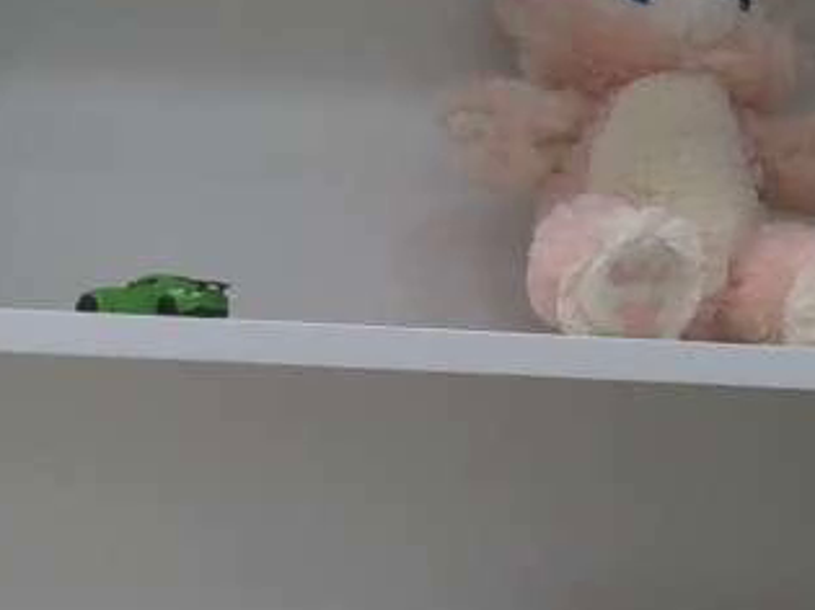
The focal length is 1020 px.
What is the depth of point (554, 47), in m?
0.582
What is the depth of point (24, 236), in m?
0.655
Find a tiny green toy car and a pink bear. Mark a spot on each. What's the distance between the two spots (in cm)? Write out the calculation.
Tiny green toy car: at (159, 293), depth: about 50.5 cm
Pink bear: at (658, 156), depth: about 54.3 cm
Difference across the image: about 26.9 cm
Depth difference = 54.3 - 50.5 = 3.8 cm
Distance = sqrt(difference across the image^2 + depth difference^2) = sqrt(26.9^2 + 3.8^2) = 27.2 cm
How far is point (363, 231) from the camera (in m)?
0.663
